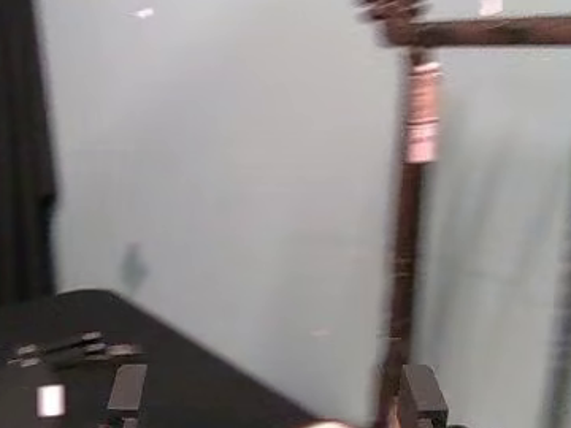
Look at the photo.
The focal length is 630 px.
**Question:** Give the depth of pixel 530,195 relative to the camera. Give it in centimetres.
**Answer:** Pixel 530,195 sits about 44.4 centimetres away.

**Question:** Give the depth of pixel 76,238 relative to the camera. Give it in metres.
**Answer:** Its depth is about 0.980 metres.

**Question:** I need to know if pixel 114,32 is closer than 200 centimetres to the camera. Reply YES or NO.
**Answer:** YES

